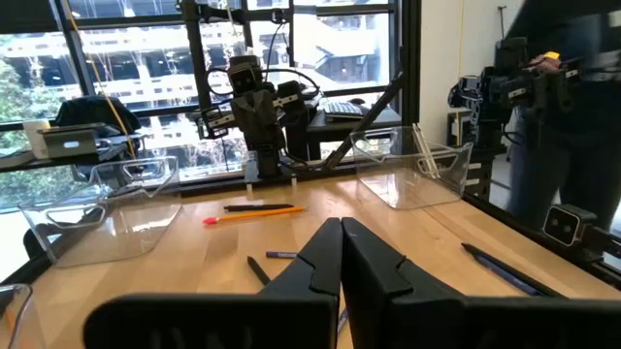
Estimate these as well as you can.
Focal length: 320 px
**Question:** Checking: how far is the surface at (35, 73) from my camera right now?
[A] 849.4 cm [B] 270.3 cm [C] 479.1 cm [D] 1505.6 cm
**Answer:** [B]

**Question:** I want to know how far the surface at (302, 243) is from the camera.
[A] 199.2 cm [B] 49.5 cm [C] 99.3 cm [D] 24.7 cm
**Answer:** [B]

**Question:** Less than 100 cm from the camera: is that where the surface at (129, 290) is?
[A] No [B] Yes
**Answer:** [B]

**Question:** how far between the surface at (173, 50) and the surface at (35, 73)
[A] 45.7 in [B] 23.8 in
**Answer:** [A]

